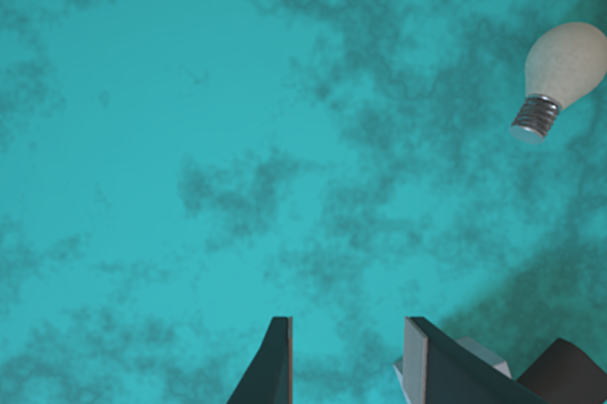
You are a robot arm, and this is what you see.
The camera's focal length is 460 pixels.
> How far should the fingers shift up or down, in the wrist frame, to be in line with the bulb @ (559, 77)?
Up: 10.1cm.
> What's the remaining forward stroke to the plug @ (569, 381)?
Approximately 7.0cm.
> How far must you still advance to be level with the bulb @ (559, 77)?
Approximately 6.7cm.
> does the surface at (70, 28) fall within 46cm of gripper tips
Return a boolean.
True
